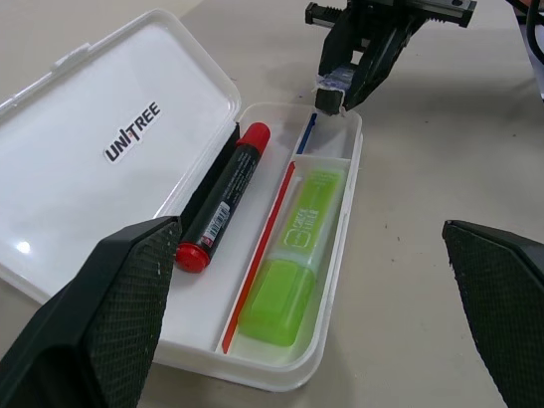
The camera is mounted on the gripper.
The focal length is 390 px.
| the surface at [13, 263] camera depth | 0.155 metres |
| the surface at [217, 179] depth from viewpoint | 0.242 metres |
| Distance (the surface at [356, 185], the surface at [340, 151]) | 0.036 metres |
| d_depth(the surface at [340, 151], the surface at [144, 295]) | 0.189 metres |
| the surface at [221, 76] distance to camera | 0.282 metres |
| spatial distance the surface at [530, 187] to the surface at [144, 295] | 0.235 metres |
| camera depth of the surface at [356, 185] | 0.243 metres |
